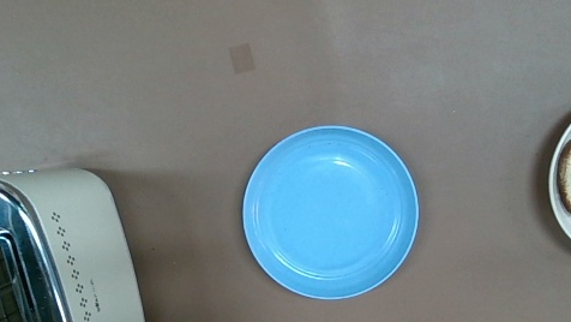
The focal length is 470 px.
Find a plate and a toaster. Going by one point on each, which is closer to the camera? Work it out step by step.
Plate: pixel (330, 200), depth ≈ 54.1 cm
Toaster: pixel (29, 244), depth ≈ 37.0 cm
Compare the depths: 37.0 < 54.1
Answer: toaster
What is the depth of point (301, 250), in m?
0.549
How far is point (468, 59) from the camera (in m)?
0.525
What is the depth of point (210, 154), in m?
0.540
